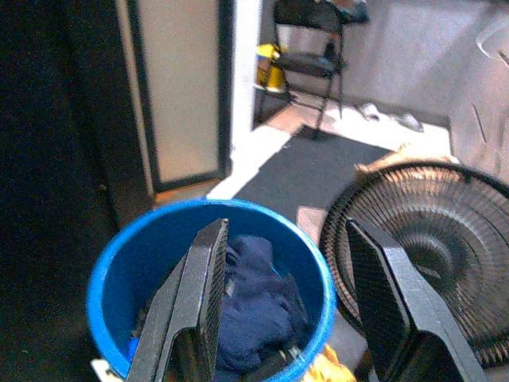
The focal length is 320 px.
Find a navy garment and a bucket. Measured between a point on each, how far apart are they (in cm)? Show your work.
Navy garment: at (264, 318), depth ~ 42.6 cm
Bucket: at (149, 247), depth ~ 49.6 cm
Difference across the image ~ 19.3 cm
Depth difference = 49.6 - 42.6 = 7.0 cm
Distance = sqrt(difference across the image**2 + depth difference**2) = sqrt(19.3**2 + 7.0**2) = 20.5 cm
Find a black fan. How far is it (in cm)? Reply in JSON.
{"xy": [444, 210], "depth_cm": 47.4}
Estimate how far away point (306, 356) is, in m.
0.333
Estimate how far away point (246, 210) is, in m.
0.522
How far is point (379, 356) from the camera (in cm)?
8.1
